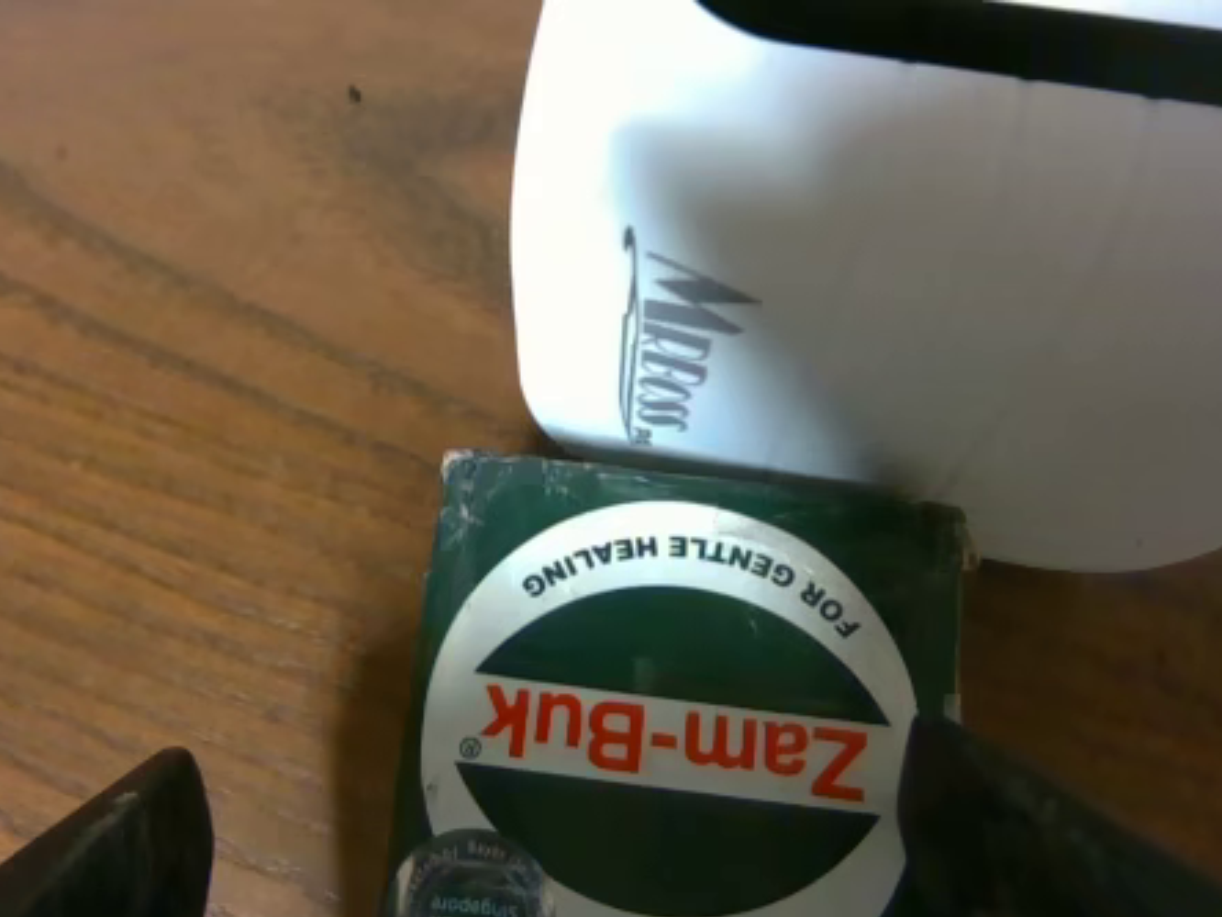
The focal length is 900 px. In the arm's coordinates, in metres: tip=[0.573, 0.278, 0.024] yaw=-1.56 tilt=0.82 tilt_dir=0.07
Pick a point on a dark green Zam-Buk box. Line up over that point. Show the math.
Dark green Zam-Buk box: pixel (692, 631)
Spot straight below the gripper: (532, 819)
Offset right in the image ≈ 0.018 m
Offset up in the image ≈ 0.020 m
Image right, in the arm's axes = (cos(yaw), sin(yaw)) = (cos(-1.56), sin(-1.56)) = (0.011, -1.000)
Image up, in the arm's axes = (-sin(yaw), cos(yaw)) = (1.000, 0.011)
Move = offset right × image right + offset up × image up = 0.018 × (0.011, -1.000) + 0.020 × (1.000, 0.011) = (0.020, -0.018) m
Goal = tip + move = (0.573, 0.278) + (0.020, -0.018) = (0.593, 0.260) m
Length of the move = √(0.020² + (-0.018)²) = 0.027 m
Lined up before the move (within 0.02 m)? 0.027 ≥ 0.02, so no
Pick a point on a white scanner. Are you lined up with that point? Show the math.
White scanner: pixel (972, 251)
Spot straight below the gripper: (532, 819)
Offset right in the image ≈ 0.043 m
Offset up in the image ≈ 0.048 m
Image right, in the arm's axes = (cos(yaw), sin(yaw)) = (cos(-1.56), sin(-1.56)) = (0.011, -1.000)
Image up, in the arm's axes = (-sin(yaw), cos(yaw)) = (1.000, 0.011)
Move = offset right × image right + offset up × image up = 0.043 × (0.011, -1.000) + 0.048 × (1.000, 0.011) = (0.048, -0.042) m
Goal = tip + move = (0.573, 0.278) + (0.048, -0.042) = (0.621, 0.236) m
Length of the move = √(0.048² + (-0.042)²) = 0.064 m
Lined up (within 0.02 m)? 0.064 ≥ 0.02, so no
